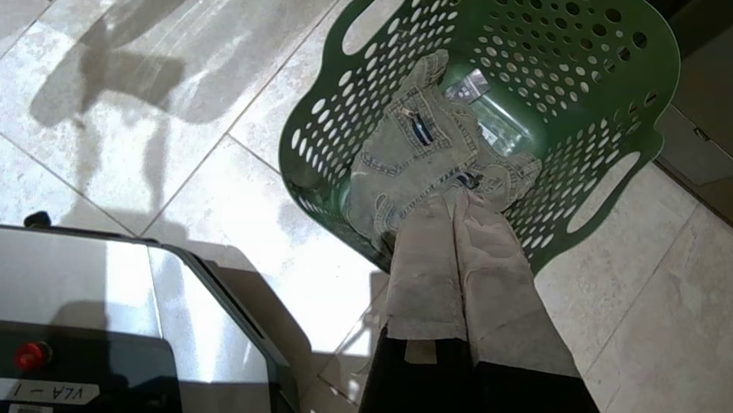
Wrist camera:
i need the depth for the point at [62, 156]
776 mm

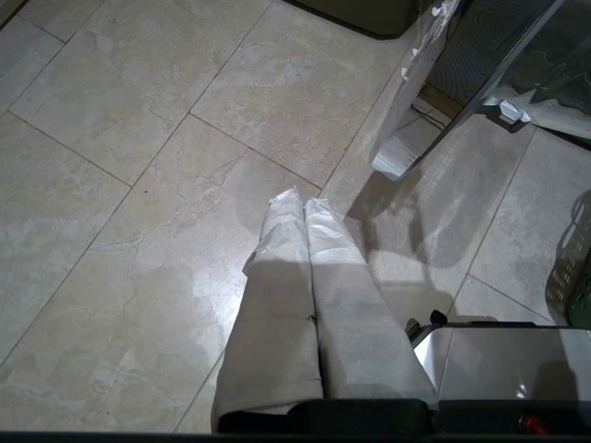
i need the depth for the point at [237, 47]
906 mm

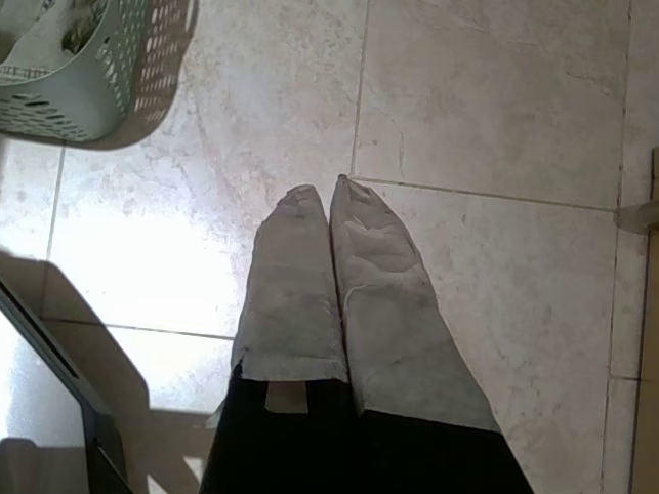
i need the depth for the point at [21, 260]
712 mm

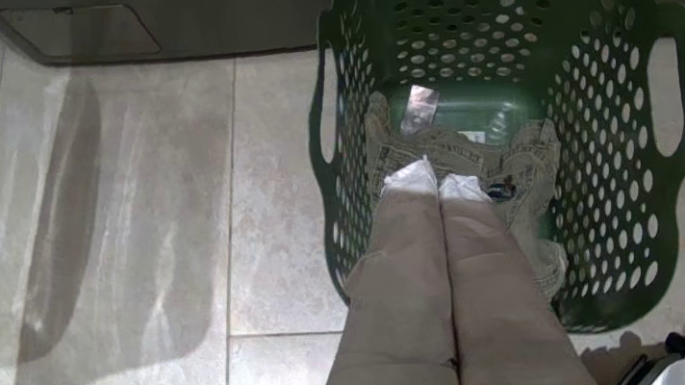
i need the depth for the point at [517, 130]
816 mm

